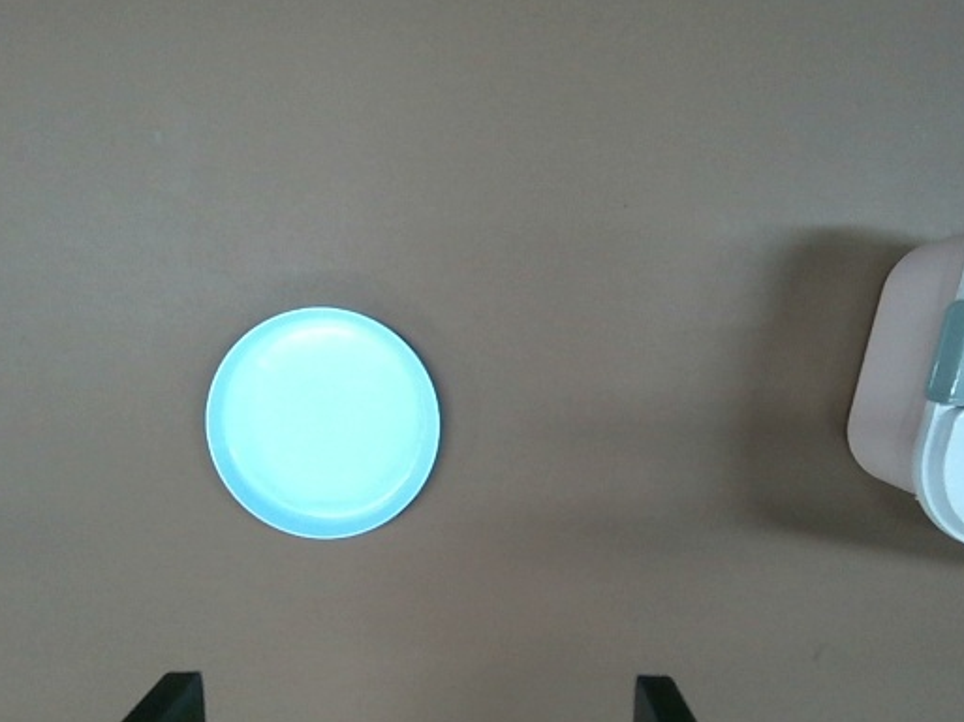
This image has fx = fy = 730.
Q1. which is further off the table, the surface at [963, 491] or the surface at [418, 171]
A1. surface at [963, 491]

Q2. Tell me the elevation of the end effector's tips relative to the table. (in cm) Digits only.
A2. 44.2

